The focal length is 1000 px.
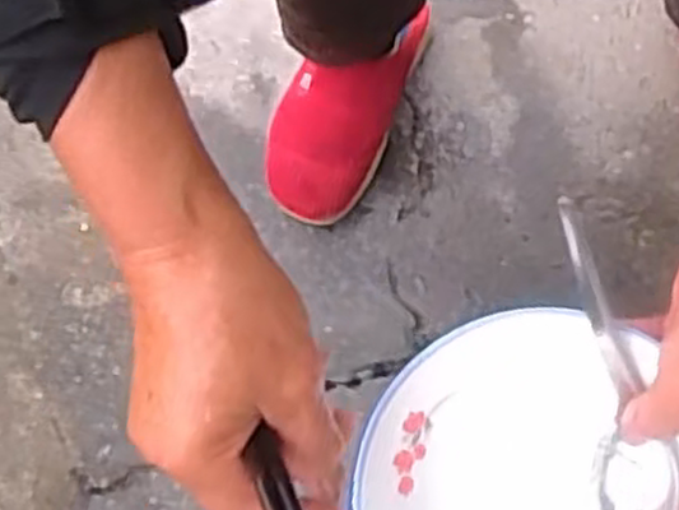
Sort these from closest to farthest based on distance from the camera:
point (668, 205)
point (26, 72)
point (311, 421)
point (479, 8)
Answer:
point (26, 72), point (311, 421), point (668, 205), point (479, 8)

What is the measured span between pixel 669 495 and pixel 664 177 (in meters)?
0.49

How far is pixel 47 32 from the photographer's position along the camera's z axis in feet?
0.98

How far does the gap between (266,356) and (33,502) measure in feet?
2.71

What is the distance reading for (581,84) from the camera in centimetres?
93.1

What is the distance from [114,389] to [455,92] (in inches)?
16.73

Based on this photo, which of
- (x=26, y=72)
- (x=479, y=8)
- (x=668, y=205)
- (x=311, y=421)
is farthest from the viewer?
(x=479, y=8)

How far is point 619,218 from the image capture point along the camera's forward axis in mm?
880

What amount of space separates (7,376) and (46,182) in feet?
0.79

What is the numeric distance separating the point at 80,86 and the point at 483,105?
0.68 meters

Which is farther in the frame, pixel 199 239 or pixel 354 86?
pixel 354 86

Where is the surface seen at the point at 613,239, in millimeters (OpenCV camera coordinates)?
(239, -14, 874)

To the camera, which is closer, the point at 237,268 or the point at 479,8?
the point at 237,268

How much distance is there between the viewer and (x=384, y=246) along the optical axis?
0.91 m

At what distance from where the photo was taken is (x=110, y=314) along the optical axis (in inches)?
37.60

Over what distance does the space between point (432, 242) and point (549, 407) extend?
0.44m

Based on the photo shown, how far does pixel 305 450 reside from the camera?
1.175 ft

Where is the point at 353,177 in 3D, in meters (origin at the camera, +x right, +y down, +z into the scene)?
(0.012, -0.069, 0.890)

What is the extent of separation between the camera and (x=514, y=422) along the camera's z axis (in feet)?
1.55

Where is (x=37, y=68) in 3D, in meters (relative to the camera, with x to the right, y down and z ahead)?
(-0.093, -0.058, 0.307)

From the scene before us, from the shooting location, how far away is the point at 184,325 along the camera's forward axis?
1.083ft

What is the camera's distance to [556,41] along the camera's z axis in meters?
0.95

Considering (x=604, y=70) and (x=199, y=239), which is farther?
(x=604, y=70)
